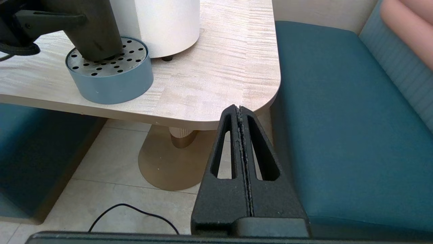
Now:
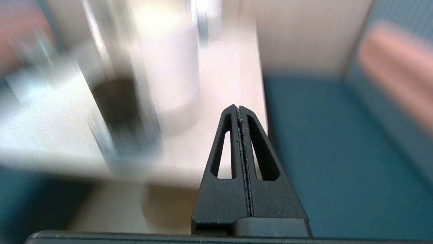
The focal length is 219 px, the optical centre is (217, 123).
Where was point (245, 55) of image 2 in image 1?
out of view
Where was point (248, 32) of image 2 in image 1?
out of view
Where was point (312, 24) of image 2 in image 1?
out of view
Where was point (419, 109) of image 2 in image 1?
out of view
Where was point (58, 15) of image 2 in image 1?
out of view
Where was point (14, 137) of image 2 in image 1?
out of view
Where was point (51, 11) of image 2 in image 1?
out of view
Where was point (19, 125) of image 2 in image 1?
out of view
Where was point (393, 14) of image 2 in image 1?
out of view
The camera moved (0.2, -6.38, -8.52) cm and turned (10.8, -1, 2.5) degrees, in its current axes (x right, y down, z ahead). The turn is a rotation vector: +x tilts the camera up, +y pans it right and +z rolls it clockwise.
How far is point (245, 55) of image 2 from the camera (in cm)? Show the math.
Same point in image 1: out of view, so can't triangulate
Estimated depth ≈ 89.9 cm
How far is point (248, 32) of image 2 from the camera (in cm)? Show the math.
Same point in image 1: out of view, so can't triangulate
Estimated depth ≈ 114.6 cm
